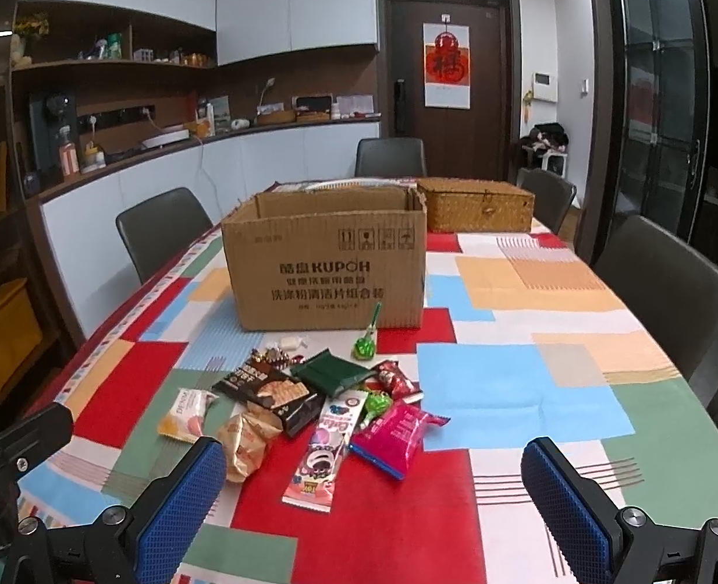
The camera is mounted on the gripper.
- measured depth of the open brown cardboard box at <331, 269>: 16 inches
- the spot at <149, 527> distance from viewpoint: 2 inches
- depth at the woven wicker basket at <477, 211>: 30 inches
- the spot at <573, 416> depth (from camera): 12 inches
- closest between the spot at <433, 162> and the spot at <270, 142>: the spot at <270, 142>
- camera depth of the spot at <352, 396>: 13 inches
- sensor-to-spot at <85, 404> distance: 13 inches
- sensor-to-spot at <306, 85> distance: 86 inches
